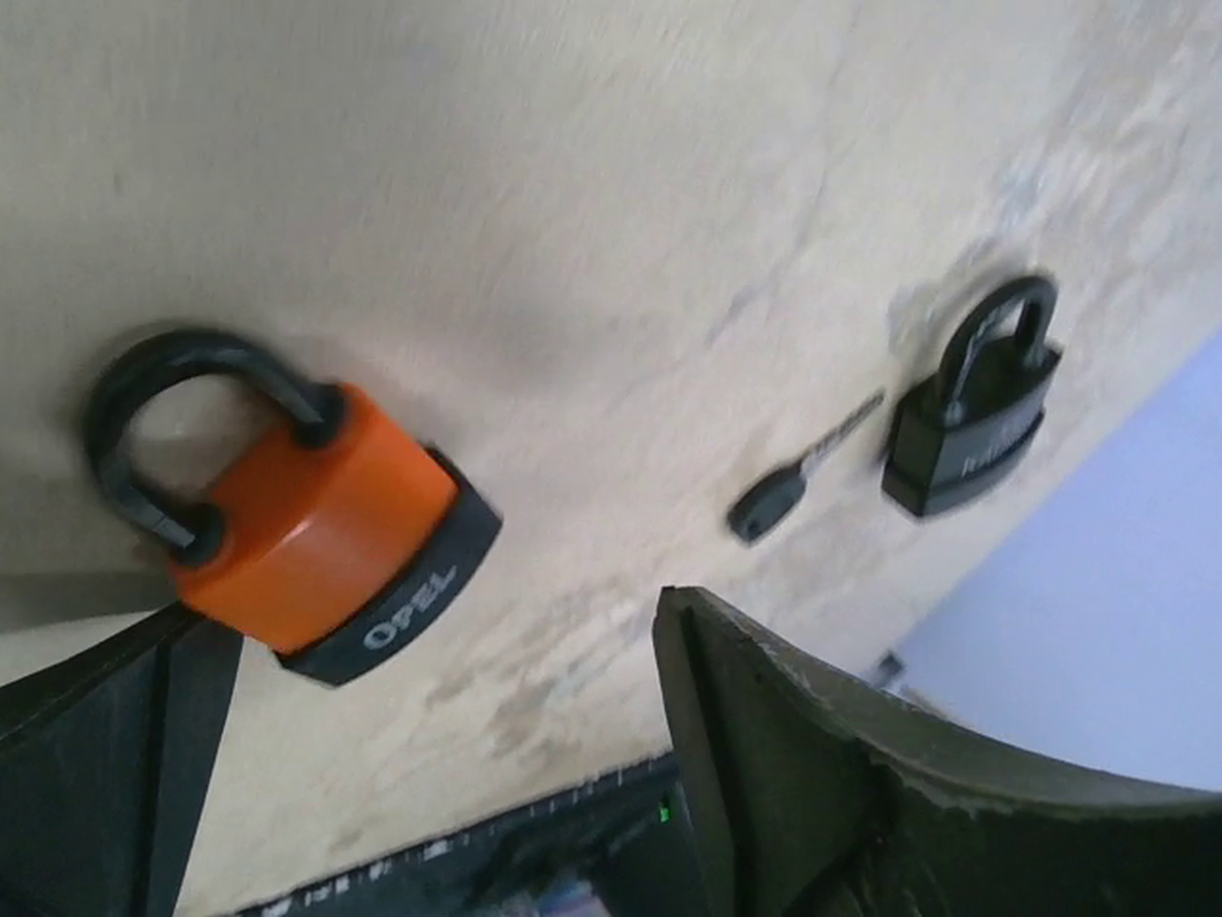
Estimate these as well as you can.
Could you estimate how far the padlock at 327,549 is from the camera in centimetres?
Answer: 12.8 cm
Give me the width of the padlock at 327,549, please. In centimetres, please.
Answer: 4.2 cm
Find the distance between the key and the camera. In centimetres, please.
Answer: 25.0 cm
